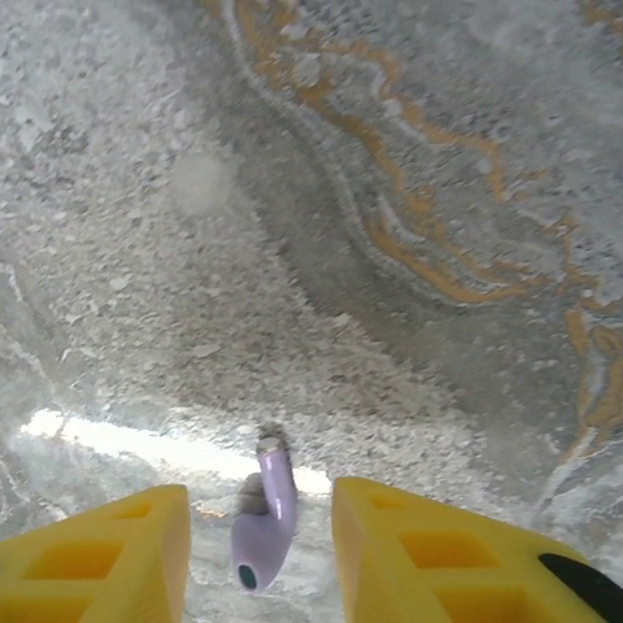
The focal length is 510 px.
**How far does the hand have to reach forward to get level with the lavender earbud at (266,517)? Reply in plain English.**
The along-axis distance from the fingertips to the lavender earbud at (266,517) works out to 1.6 cm.

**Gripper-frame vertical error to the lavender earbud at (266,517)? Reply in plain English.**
Aligning the fingers with the lavender earbud at (266,517), as seen in the wrist camera, takes a vertical move of 2.1 cm down.

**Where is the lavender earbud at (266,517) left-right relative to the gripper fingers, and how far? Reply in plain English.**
Laterally, the lavender earbud at (266,517) lies away from the gripper tips by 0.2 cm right.

